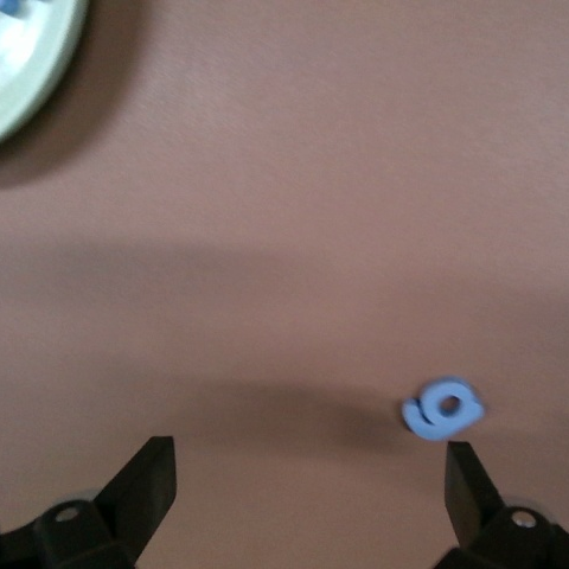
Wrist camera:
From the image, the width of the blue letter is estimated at three centimetres.
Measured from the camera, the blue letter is twenty-two centimetres away.
